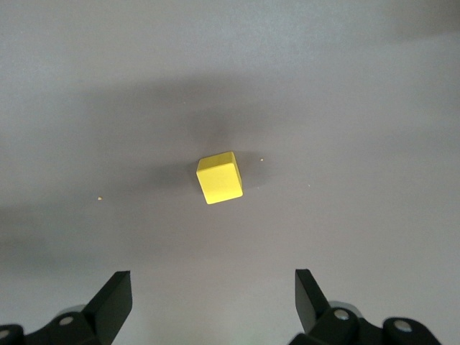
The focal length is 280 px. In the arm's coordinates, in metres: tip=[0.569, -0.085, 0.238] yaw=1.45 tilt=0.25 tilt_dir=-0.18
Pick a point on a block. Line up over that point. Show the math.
Block: at (221, 179)
Going straight down, the gripper lands at: (223, 164)
Error right in the picture ≈ -0.003 m
Error up in the picture ≈ -0.018 m
Picture right, in the arm's axes = (cos(yaw), sin(yaw)) = (cos(1.45), sin(1.45)) = (0.121, 0.993)
Picture up, in the arm's axes = (-sin(yaw), cos(yaw)) = (-0.993, 0.121)
Move = error right × picture right + error up × picture up = -0.003 × (0.121, 0.993) + (-0.018) × (-0.993, 0.121) = (0.018, -0.005) m
Goal = tip + move = (0.569, -0.085) + (0.018, -0.005) = (0.587, -0.090) m
Length of the move = √(0.018² + (-0.005)²) = 0.019 m
Lined up before moving (within 0.02 m)? 0.019 < 0.02, so yes
